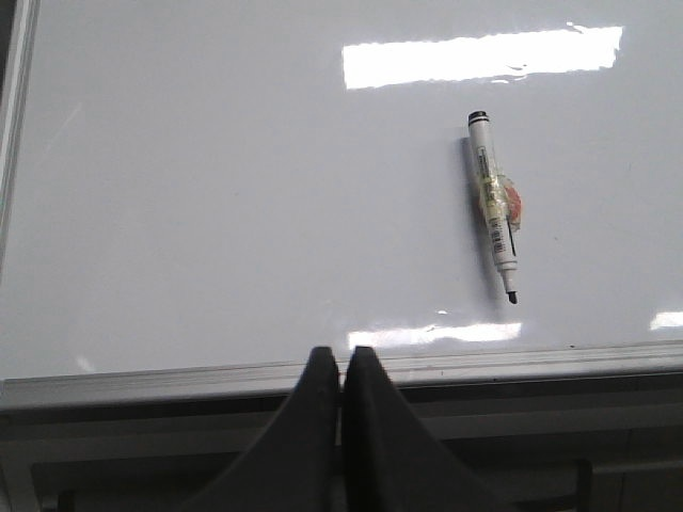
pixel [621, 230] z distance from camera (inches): 14.8
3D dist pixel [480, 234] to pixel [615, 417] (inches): 6.4
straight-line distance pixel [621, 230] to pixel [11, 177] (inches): 16.8
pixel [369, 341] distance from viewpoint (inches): 13.7
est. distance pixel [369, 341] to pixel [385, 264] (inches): 2.1
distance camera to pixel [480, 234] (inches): 14.6
